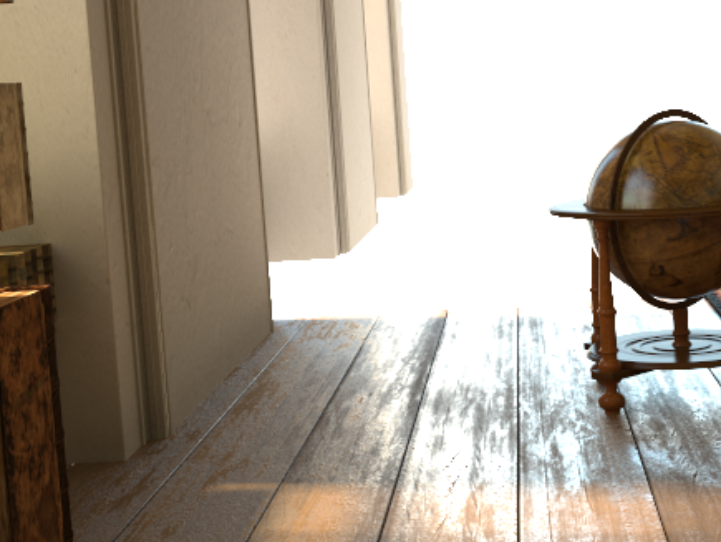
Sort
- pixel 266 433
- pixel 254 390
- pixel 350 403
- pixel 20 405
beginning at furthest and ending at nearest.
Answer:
pixel 254 390, pixel 350 403, pixel 266 433, pixel 20 405

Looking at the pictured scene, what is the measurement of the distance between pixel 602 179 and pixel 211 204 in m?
2.52

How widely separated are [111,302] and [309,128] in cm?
790

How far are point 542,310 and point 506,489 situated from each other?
462 cm

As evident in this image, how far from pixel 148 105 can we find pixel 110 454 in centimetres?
171

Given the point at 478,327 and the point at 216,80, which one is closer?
the point at 216,80

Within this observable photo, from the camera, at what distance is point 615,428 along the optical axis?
6793 millimetres

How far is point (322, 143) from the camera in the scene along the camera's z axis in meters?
14.5

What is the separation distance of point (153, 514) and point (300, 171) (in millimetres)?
8857

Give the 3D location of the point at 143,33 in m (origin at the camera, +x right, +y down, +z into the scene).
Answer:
(-1.06, -1.17, 7.27)

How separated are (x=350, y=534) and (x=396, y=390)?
8.44ft

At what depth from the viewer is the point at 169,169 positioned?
25.2 feet

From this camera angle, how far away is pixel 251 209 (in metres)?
9.86

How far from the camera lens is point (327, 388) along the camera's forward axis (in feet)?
26.9

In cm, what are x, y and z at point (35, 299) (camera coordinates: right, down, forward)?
(-61, 5, 282)

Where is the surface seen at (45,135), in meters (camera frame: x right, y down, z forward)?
(-1.43, -0.62, 6.76)

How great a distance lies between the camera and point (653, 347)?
293 inches

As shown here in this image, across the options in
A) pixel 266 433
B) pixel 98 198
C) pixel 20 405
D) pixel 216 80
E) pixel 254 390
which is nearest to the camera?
pixel 20 405

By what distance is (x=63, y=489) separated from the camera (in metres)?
2.92

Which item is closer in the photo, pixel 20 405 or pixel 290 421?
pixel 20 405

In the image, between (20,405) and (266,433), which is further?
(266,433)

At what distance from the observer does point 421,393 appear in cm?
790

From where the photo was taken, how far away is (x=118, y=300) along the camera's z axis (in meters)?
6.93
